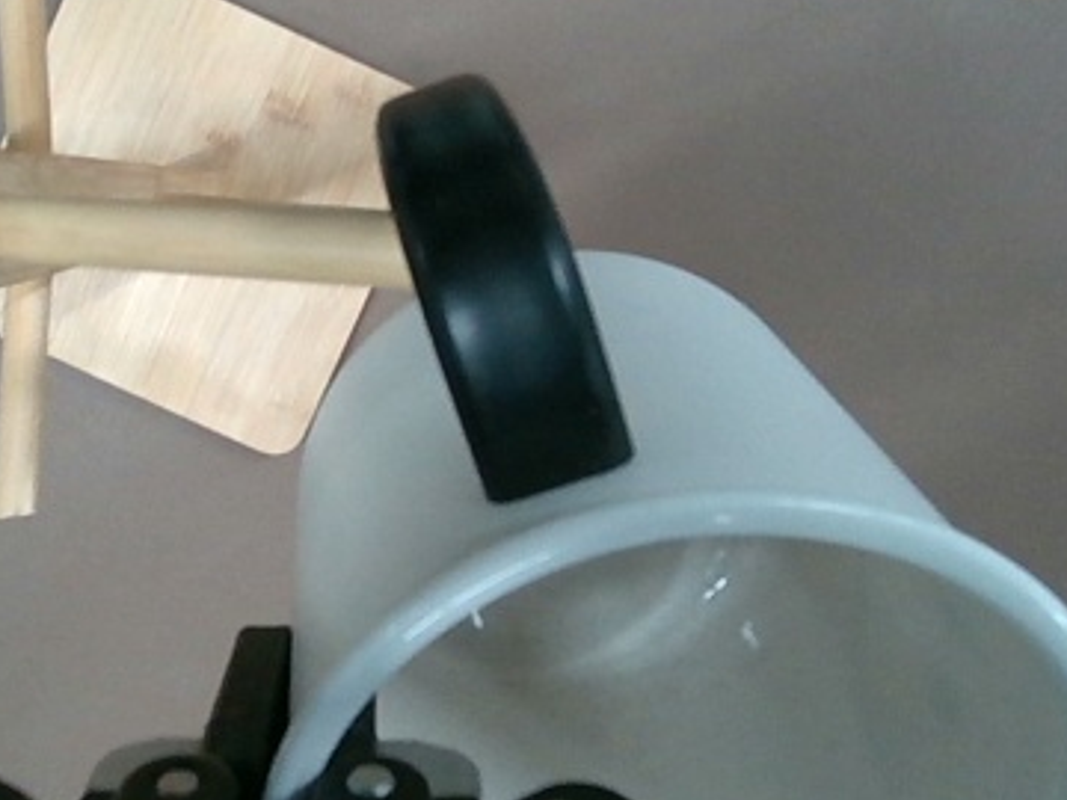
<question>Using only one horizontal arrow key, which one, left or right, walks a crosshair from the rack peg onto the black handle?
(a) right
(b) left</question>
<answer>(a) right</answer>
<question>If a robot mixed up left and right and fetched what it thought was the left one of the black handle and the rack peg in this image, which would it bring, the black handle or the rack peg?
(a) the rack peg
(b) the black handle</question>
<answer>(b) the black handle</answer>
